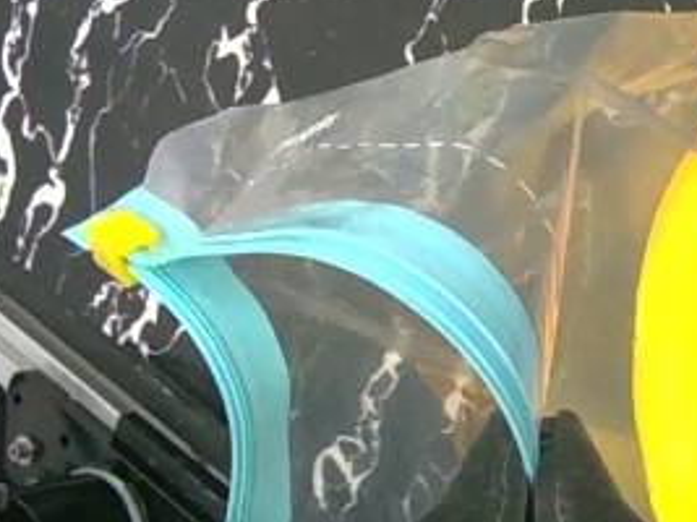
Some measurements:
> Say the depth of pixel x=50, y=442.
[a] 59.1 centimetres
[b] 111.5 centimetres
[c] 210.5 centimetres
a
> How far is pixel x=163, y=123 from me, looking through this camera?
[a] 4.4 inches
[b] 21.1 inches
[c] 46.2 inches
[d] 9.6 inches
b
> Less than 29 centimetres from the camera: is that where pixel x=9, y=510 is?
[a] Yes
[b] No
b
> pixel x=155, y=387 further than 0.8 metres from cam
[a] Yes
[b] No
b
